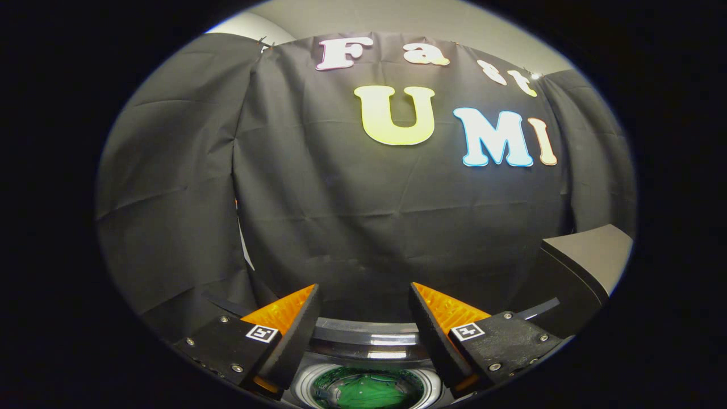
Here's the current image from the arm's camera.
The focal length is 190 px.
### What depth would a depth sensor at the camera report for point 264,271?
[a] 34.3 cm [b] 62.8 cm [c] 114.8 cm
[b] 62.8 cm

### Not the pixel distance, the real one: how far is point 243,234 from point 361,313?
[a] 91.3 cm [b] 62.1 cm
[b] 62.1 cm

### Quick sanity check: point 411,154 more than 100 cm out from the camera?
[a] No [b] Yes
[a] No

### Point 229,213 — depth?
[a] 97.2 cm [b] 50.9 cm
[b] 50.9 cm

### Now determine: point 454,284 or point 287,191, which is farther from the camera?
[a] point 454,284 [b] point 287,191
[a] point 454,284

